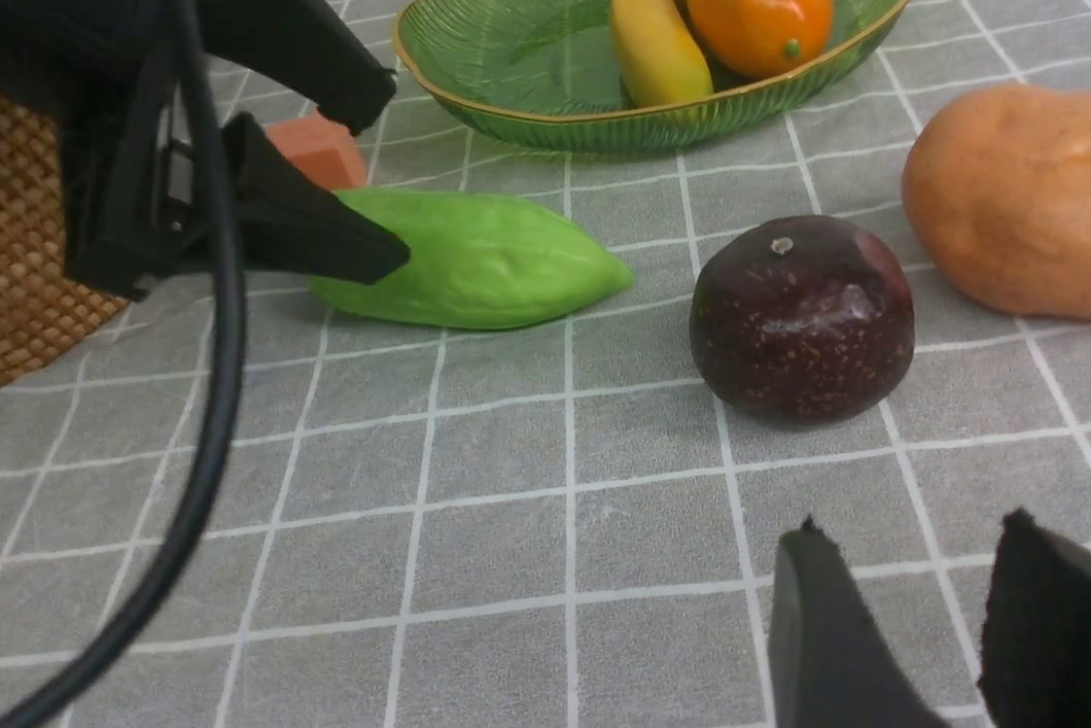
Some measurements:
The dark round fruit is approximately six centimetres in width.
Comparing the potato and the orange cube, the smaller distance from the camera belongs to the potato.
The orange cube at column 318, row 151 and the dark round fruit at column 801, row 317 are twenty-four centimetres apart.
